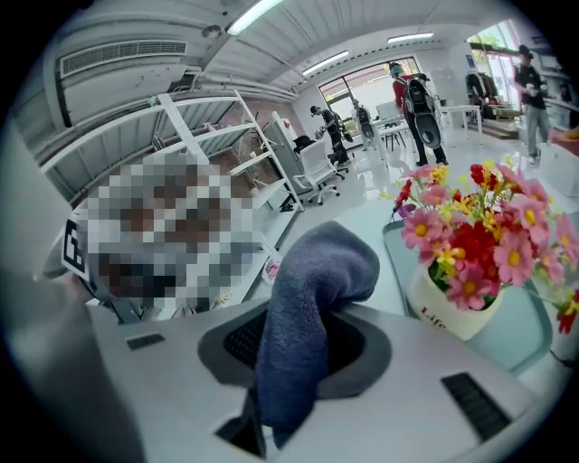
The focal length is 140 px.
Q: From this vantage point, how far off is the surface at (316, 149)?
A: Approx. 1.58 metres
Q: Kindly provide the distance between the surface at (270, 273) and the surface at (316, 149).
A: Approx. 1.55 metres
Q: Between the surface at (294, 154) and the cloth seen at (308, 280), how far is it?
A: Approx. 2.58 metres
